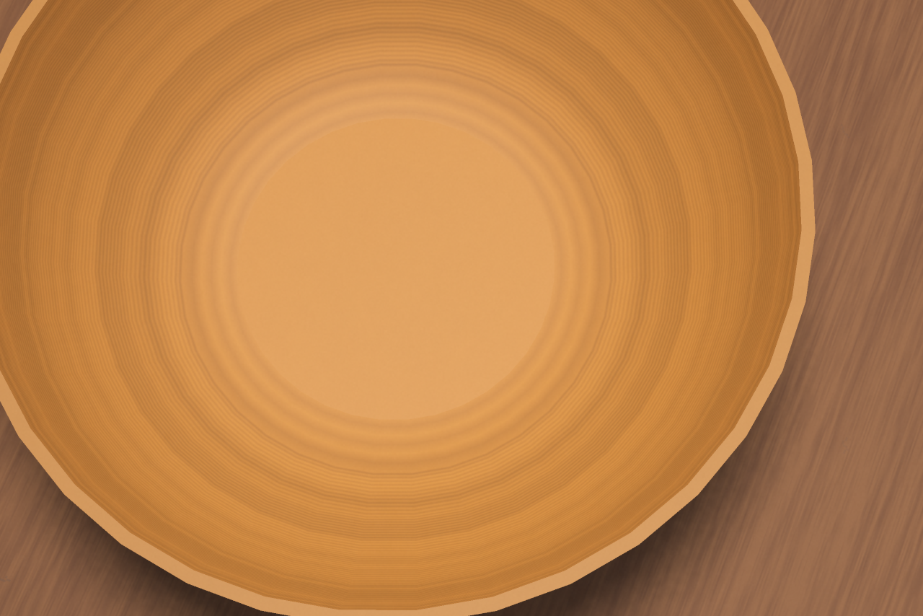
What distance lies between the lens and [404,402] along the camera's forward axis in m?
0.485

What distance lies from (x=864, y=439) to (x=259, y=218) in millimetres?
155

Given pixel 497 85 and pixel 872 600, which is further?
pixel 497 85

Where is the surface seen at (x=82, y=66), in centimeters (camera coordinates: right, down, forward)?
(-8.9, -5.7, 48.0)

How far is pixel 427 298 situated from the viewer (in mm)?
493

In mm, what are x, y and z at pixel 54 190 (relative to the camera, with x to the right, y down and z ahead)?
(-95, -28, 477)

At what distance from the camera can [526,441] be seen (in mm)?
479

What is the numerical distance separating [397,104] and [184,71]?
0.174 ft

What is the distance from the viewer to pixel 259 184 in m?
0.502

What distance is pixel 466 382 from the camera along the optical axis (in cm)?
48.7

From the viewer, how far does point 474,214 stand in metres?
0.499

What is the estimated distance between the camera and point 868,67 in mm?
513

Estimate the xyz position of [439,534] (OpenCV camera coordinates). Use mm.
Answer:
(-5, 51, 461)

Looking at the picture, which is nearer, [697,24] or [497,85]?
[697,24]

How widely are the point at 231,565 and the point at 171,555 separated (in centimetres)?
1.7

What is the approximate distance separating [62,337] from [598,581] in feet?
0.446

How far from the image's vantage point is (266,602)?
16.66 inches

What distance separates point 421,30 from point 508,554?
13.7 centimetres

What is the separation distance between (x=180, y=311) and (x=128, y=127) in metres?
0.046

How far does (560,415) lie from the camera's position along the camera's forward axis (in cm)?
48.0
